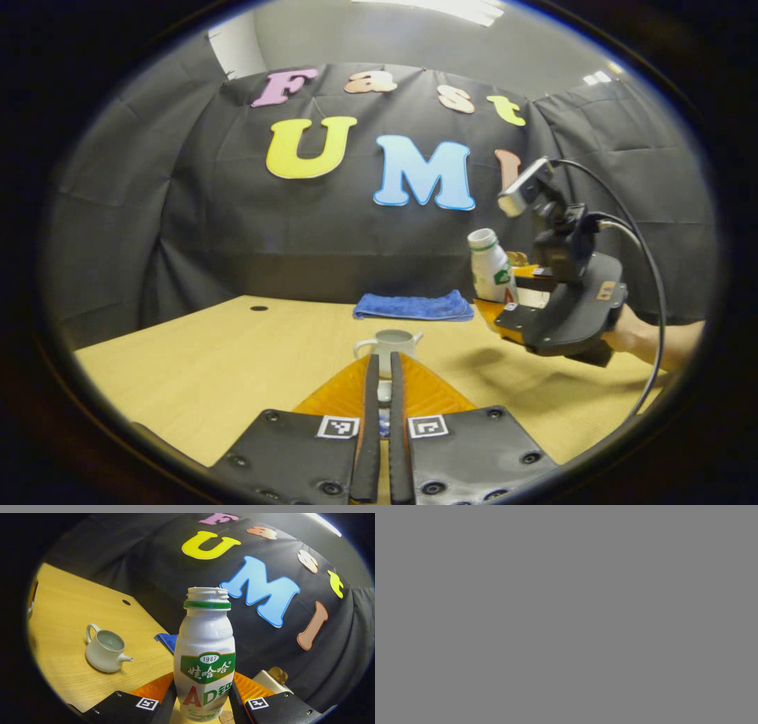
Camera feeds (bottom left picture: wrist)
Input: Which is the far one, the blue cloth at pixel (166, 641) or the bottle at pixel (204, 658)?
Output: blue cloth
Input: Depth check: which is nearer the camera, the point at (112, 661) or the brown knob at pixel (275, 675)?
Output: point at (112, 661)
Input: Estimate depth: the point at (141, 651). Use centimeters. Leave out the unit.
Output: 31.0
Input: farther from camera: the open teapot at pixel (105, 655) or the point at (211, 670)?
Output: open teapot at pixel (105, 655)
Input: Is it the point at (204, 550) or the point at (233, 578) that's farther from the camera?
Output: point at (204, 550)
